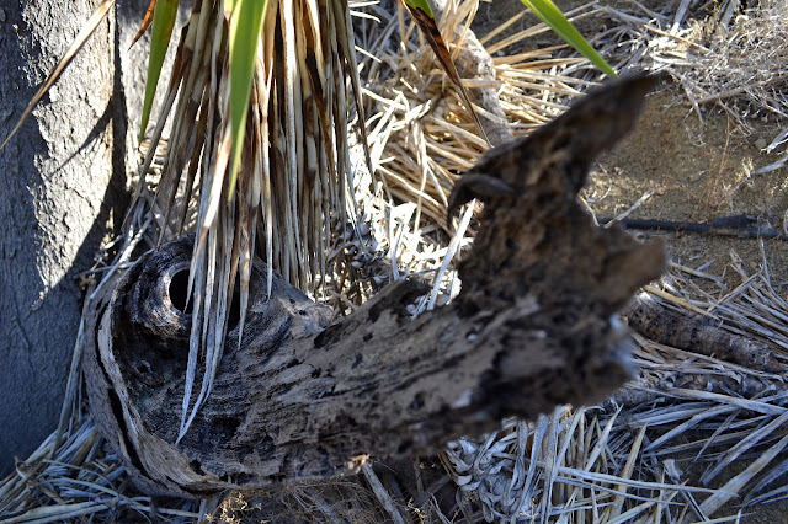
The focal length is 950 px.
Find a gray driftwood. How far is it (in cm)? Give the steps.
Position in the image: (381, 348)
Opposite edges: (110, 442), (656, 245)
Span in pixels = sqrt((656 - 110)^2 + (442 - 245)^2) = 580 px
Actual span ≈ 65.0 cm
Depth = focal length * actual span / span in pixels = 950 * 65.0 / 580 = 106.5 cm
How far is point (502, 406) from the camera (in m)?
0.95
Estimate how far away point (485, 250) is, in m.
1.07
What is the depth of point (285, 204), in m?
1.36
